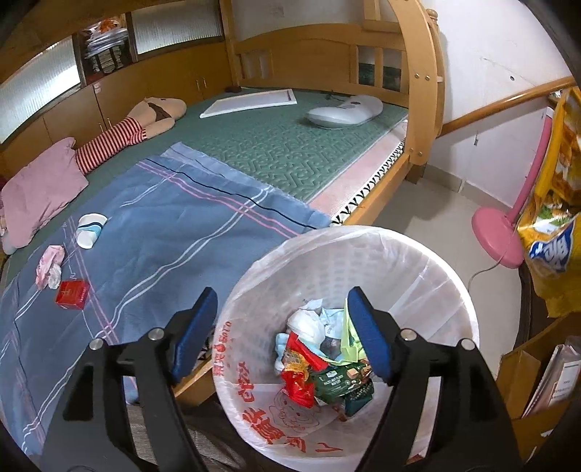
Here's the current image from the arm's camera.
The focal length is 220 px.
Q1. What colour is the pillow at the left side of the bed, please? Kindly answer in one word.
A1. Pink

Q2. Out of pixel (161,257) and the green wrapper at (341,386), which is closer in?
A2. the green wrapper at (341,386)

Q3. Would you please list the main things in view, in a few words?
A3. Bed, pillow, striped soft toy, small packets, bin, wrappers, black grippers

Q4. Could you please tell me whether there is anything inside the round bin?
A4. Yes, there are several crumpled wrappers inside the bin.

